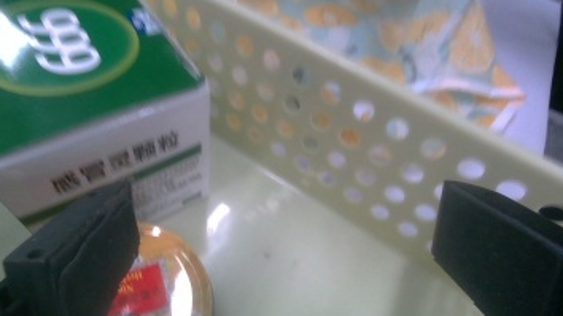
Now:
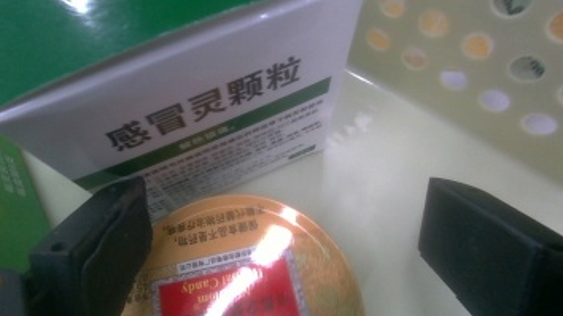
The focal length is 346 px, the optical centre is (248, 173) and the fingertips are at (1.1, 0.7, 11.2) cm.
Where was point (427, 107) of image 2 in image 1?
[269, 167]
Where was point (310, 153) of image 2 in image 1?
[199, 199]
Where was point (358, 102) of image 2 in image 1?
[225, 162]
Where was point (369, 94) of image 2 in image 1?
[231, 156]
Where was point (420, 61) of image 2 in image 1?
[258, 136]
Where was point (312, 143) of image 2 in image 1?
[198, 190]
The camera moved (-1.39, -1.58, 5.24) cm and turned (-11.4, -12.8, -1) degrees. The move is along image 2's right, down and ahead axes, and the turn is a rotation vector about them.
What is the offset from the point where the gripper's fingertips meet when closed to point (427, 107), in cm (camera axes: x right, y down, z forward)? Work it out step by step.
Match in image 1: (269, 167)
Lens distortion: small
With the camera's turn undone = (269, 167) rotated by (11.4, 12.8, 1) degrees = (352, 96)
Disparity in x = 352 - 427 = -75 px
Pixels from centre = 352 - 248 = 104 px
Depth = (focal length · move right - pixels from centre · move ahead) / disparity = (346 · (-1.39) - 104 · 5.24) / (-75) = (-480.94 - 544.96) / (-75) = -1025.9 / (-75) = 13.7 cm
Right of the camera = (x - centre x) · depth / focal length = (427 - 248) · 13.7 / 346 = 7.1 cm
Down from the camera = (y - centre y) · depth / focal length = (107 - 173) · 13.7 / 346 = -2.6 cm
Offset = (right, down, depth) - fingertips = (7.1, -2.6, 13.7) - (1.1, 0.7, 11.2) = (6.0, -3.3, 2.5) cm
Between the fingers? no
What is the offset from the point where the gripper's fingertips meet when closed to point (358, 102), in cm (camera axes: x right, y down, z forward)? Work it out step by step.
Match in image 1: (225, 162)
Lens distortion: small
With the camera's turn undone = (225, 162) rotated by (11.4, 12.8, 1) degrees = (304, 91)
Disparity in x = 304 - 358 = -54 px
Pixels from centre = 304 - 248 = 56 px
Depth = (focal length · move right - pixels from centre · move ahead) / disparity = (346 · (-1.39) - 56 · 5.24) / (-54) = (-480.94 - 293.44) / (-54) = -774.38 / (-54) = 14.3 cm
Right of the camera = (x - centre x) · depth / focal length = (358 - 248) · 14.3 / 346 = 4.5 cm
Down from the camera = (y - centre y) · depth / focal length = (102 - 173) · 14.3 / 346 = -2.9 cm
Offset = (right, down, depth) - fingertips = (4.5, -2.9, 14.3) - (1.1, 0.7, 11.2) = (3.4, -3.6, 3.1) cm
Between the fingers? no
